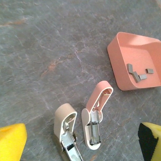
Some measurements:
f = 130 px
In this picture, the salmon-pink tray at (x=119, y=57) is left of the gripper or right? With respect to the fingers, the salmon-pink tray at (x=119, y=57) is located on the right.
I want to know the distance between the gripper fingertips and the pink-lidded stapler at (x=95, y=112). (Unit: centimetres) The gap between the jaw tips and the pink-lidded stapler at (x=95, y=112) is about 12.9 centimetres.
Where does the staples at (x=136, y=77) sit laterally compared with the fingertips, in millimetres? In the left-right direction, the staples at (x=136, y=77) is displaced from the claw by 133 millimetres right.
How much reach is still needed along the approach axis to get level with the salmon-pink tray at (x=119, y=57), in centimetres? Depth-wise, along the approach, the salmon-pink tray at (x=119, y=57) lies in front of the fingers by 20.0 centimetres.
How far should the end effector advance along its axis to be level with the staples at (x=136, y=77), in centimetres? For the fingertips to be even with the staples at (x=136, y=77), the arm must advance 22.6 centimetres.
